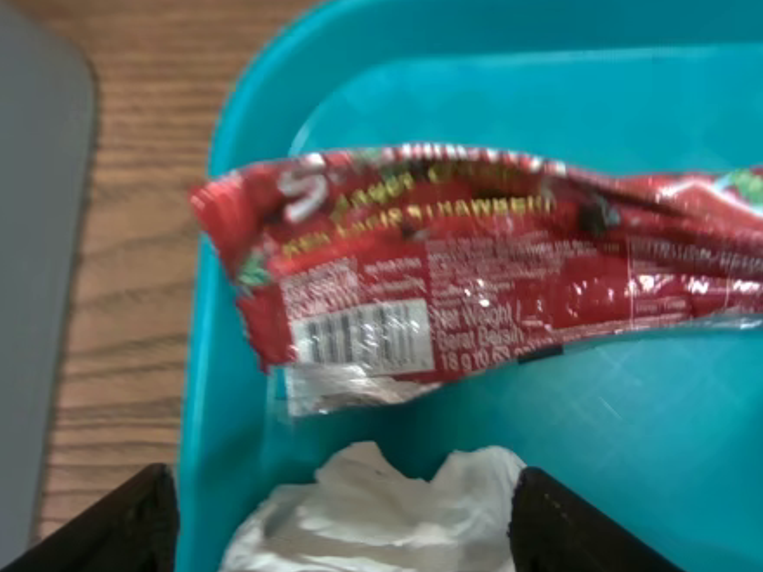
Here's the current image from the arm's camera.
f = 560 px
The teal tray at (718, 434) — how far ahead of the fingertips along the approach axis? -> 3 cm
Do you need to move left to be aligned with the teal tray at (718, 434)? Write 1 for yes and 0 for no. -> 0
